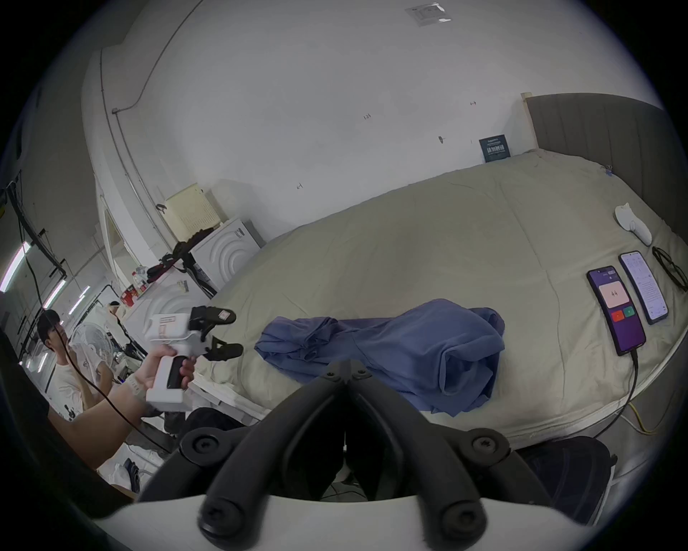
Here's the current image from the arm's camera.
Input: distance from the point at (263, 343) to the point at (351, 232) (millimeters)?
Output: ~555 mm.
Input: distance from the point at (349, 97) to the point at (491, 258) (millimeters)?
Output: ~1170 mm.
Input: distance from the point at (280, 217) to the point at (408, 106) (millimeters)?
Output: ~1227 mm.
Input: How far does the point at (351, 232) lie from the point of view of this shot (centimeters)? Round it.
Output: ~80 cm.
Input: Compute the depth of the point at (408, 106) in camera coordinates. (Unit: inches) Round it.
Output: ~33 in.
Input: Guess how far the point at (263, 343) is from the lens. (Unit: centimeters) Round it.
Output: ~39 cm.
